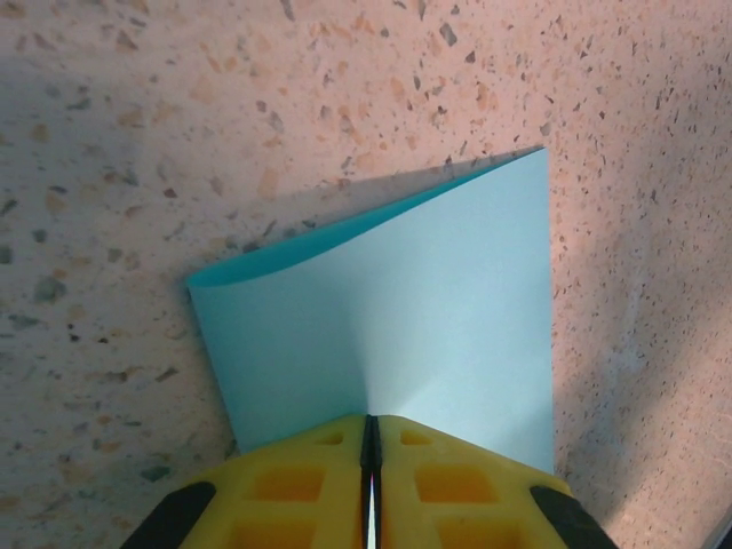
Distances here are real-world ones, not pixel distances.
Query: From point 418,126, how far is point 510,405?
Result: Approx. 85 millimeters
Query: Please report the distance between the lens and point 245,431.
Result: Approx. 78 millimeters
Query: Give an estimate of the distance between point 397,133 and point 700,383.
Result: Approx. 249 millimeters
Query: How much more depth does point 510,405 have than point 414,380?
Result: Approx. 29 millimeters
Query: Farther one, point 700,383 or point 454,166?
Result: Point 700,383
